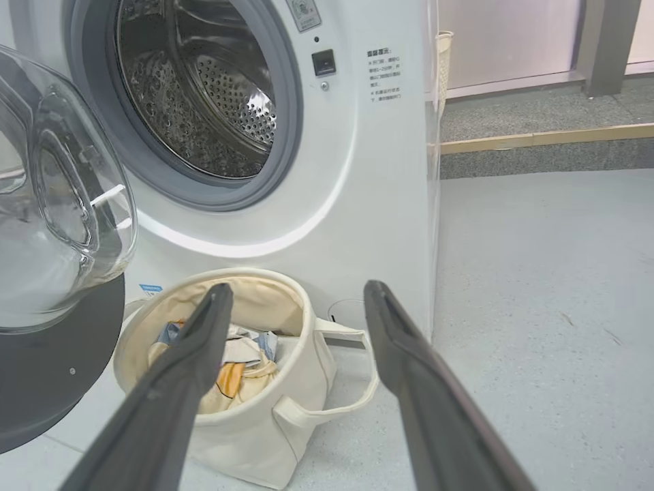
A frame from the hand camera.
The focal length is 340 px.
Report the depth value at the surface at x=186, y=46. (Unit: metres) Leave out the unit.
0.718
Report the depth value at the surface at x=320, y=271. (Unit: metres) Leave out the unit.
0.531
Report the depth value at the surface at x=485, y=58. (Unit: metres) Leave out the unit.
1.203
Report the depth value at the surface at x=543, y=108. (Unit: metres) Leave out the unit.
1.071
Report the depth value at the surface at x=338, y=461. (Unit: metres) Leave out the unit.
0.497
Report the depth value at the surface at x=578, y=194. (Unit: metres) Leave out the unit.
0.892
